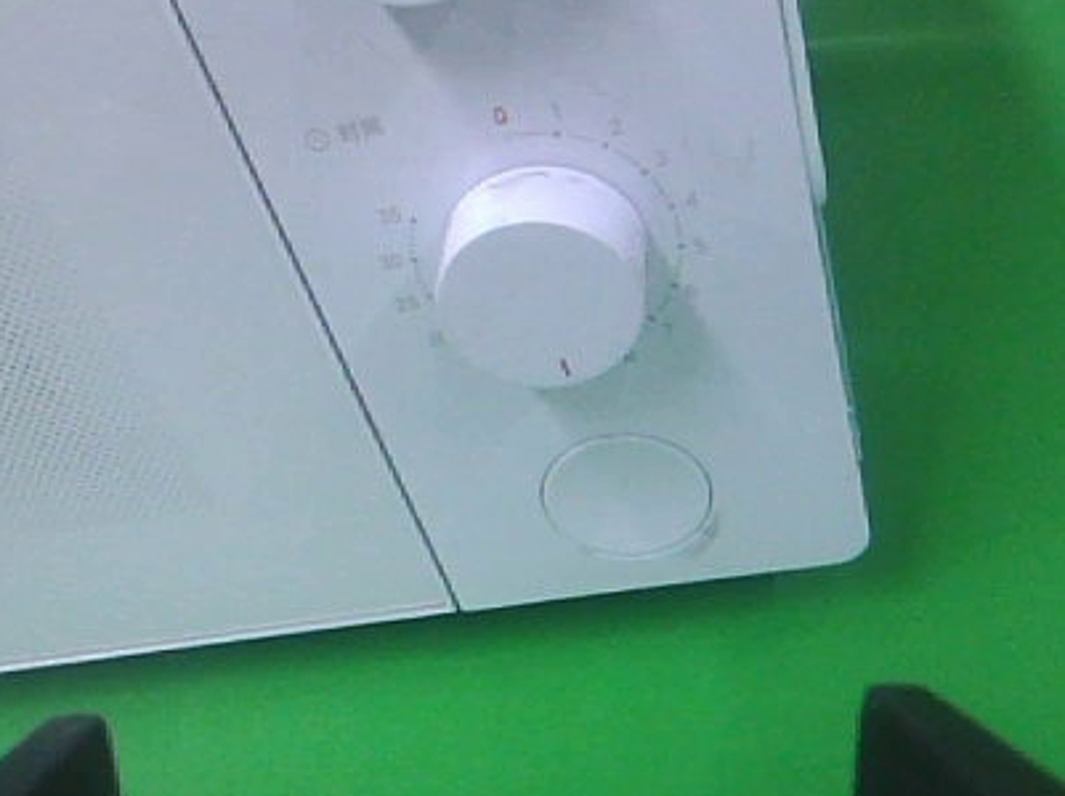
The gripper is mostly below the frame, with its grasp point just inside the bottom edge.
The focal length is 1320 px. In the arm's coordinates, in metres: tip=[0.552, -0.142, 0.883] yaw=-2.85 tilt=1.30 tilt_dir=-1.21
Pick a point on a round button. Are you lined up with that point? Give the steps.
Round button: pixel (628, 494)
Going straight down, the gripper lands: below the picture
Gap right in the picture ≈ 0.018 m
Gap up in the picture ≈ 0.138 m
Picture right, in the arm's axes = (cos(yaw), sin(yaw)) = (cos(-2.85), sin(-2.85)) = (-0.958, -0.287)
Picture up, in the arm's axes = (-sin(yaw), cos(yaw)) = (0.287, -0.958)
Move = gap right * picture right + gap up * picture up = 0.018 * (-0.958, -0.287) + 0.138 * (0.287, -0.958) = (0.022, -0.137) m
New position = tip + move = (0.552, -0.142) + (0.022, -0.137) = (0.574, -0.279) m
Distance to move = sqrt(0.022^2 + (-0.137)^2) = 0.139 m
Lined up (within 0.02 m)? 0.139 >= 0.02, so no
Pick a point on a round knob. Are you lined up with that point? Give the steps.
Round knob: pixel (545, 250)
Going straight down, the gripper lands: below the picture
Gap right in the picture ≈ 0.014 m
Gap up in the picture ≈ 0.119 m
Picture right, in the arm's axes = (cos(yaw), sin(yaw)) = (cos(-2.85), sin(-2.85)) = (-0.958, -0.287)
Picture up, in the arm's axes = (-sin(yaw), cos(yaw)) = (0.287, -0.958)
Move = gap right * picture right + gap up * picture up = 0.014 * (-0.958, -0.287) + 0.119 * (0.287, -0.958) = (0.021, -0.118) m
New position = tip + move = (0.552, -0.142) + (0.021, -0.118) = (0.573, -0.260) m
Distance to move = sqrt(0.021^2 + (-0.118)^2) = 0.120 m
Lined up (within 0.02 m)? 0.120 >= 0.02, so no
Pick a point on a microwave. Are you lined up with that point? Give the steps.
Microwave: pixel (144, 256)
Going straight down, the gripper lands: below the picture
Gap right in the picture ≈ -0.062 m
Gap up in the picture ≈ 0.146 m
Picture right, in the arm's axes = (cos(yaw), sin(yaw)) = (cos(-2.85), sin(-2.85)) = (-0.958, -0.287)
Picture up, in the arm's axes = (-sin(yaw), cos(yaw)) = (0.287, -0.958)
Move = gap right * picture right + gap up * picture up = -0.062 * (-0.958, -0.287) + 0.146 * (0.287, -0.958) = (0.101, -0.122) m
New position = tip + move = (0.552, -0.142) + (0.101, -0.122) = (0.653, -0.264) m
Distance to move = sqrt(0.101^2 + (-0.122)^2) = 0.158 m
Lined up (within 0.02 m)? 0.158 >= 0.02, so no
